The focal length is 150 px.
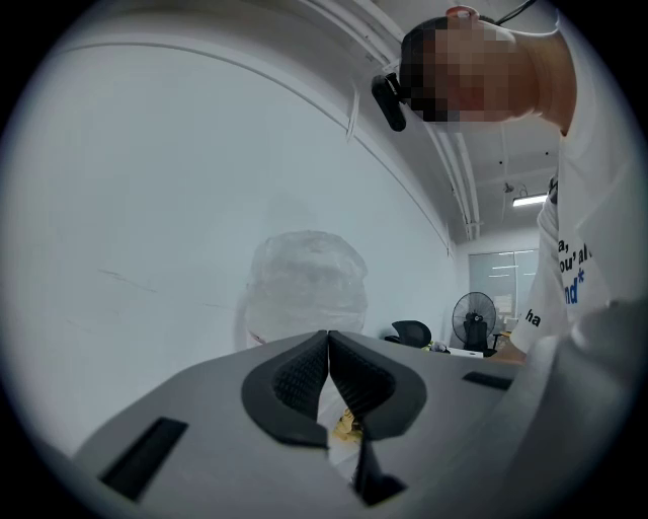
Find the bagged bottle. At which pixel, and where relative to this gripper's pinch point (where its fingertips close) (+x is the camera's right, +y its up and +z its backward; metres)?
(307, 289), offset (-0.035, 0.003, -0.122)

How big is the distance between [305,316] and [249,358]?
16.4 cm

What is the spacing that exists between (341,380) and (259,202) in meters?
0.457

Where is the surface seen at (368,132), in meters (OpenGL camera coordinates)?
(0.299, 0.869, -0.868)

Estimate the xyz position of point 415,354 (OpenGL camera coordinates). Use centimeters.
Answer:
(4.9, -5.3, -6.7)

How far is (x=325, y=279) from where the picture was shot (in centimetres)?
24.4

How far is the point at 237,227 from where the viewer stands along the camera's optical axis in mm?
369

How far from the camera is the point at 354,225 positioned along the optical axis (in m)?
0.667

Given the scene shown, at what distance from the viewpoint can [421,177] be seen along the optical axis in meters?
1.495

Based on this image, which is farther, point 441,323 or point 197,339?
point 441,323

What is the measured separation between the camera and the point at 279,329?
22.2 centimetres

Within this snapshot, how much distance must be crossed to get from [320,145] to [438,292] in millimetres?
1864

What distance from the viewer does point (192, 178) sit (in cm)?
29.9

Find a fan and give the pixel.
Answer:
(474,315)

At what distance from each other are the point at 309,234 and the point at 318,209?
0.296 m

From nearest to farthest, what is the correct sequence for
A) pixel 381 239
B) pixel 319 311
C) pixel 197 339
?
pixel 319 311
pixel 197 339
pixel 381 239

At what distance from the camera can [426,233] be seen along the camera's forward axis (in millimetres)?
1360

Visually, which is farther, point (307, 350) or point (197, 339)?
point (197, 339)

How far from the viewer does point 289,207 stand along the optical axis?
18.72 inches
